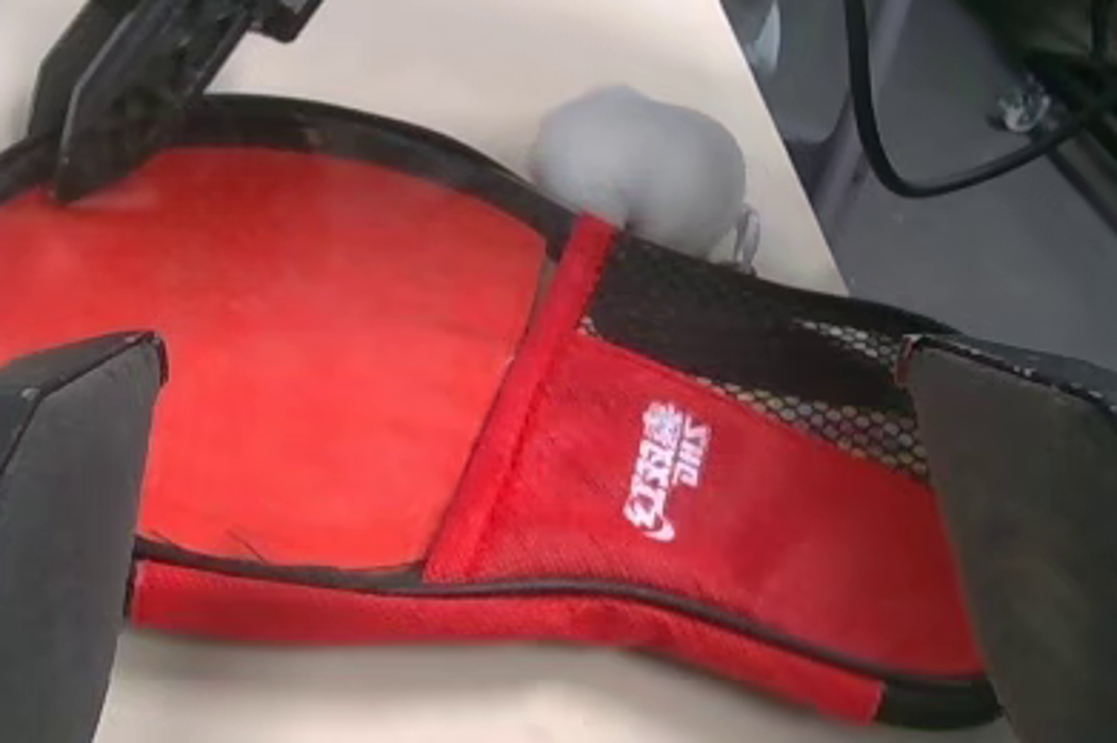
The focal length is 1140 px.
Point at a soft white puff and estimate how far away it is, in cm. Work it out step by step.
Position in the image: (632, 161)
Edges: (540, 130), (745, 201)
Apparent size = sqrt((745 - 540)^2 + (201 - 130)^2) = 217 px
Real size: about 6.9 cm
Depth = focal length * real size / apparent size = 1140 * 6.9 / 217 = 36.2 cm
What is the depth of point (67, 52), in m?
0.327
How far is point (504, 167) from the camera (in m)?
0.357
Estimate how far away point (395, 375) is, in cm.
28.8
